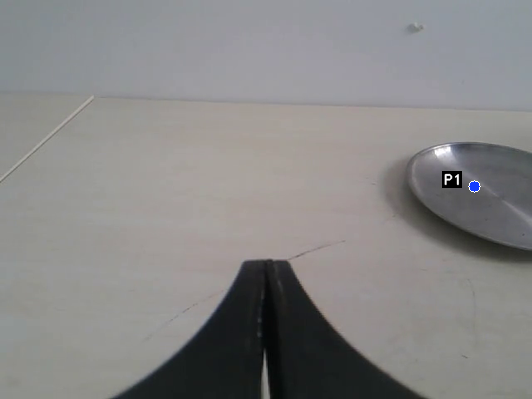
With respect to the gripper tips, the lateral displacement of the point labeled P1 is 238 millimetres right.
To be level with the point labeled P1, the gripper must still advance 339 millimetres.
